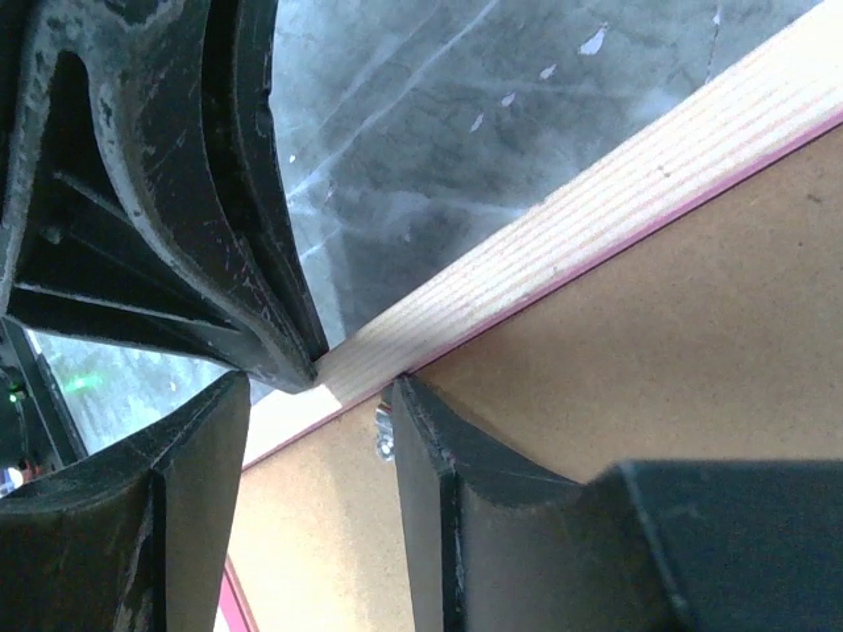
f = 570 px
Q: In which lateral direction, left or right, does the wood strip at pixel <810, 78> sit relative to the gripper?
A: Right, judging by the image.
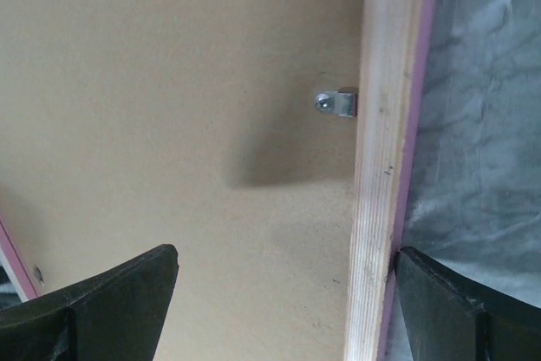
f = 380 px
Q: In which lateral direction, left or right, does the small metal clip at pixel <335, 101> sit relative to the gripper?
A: Right, judging by the image.
